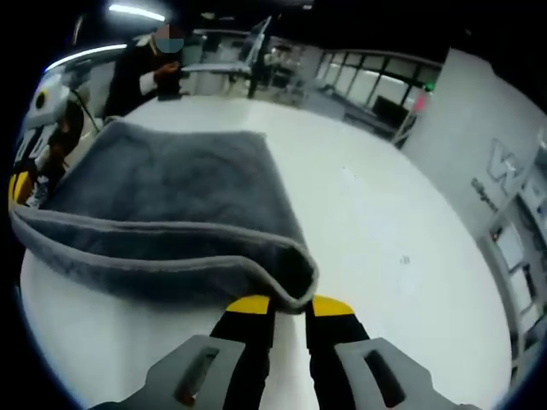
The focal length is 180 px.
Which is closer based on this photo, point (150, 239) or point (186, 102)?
point (150, 239)

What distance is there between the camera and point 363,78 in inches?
131.97

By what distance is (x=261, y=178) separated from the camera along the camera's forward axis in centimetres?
23.0

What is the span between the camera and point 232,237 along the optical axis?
12.6 cm

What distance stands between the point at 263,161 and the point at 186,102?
0.466 metres

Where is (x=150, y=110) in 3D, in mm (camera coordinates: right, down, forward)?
(-398, -305, 365)

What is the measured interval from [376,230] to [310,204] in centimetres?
11.0

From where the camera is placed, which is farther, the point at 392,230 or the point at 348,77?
the point at 348,77

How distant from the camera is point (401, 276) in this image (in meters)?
0.196

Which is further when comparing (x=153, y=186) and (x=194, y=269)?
(x=153, y=186)

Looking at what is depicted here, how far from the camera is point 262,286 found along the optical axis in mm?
109

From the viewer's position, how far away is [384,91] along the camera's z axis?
2.941 meters

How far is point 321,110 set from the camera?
7.110 ft

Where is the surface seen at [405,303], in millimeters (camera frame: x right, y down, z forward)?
(149, 112, 166)

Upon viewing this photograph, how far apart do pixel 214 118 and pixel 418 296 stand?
54.5 cm

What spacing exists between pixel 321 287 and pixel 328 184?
18.5 cm

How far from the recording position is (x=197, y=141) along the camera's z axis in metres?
0.254
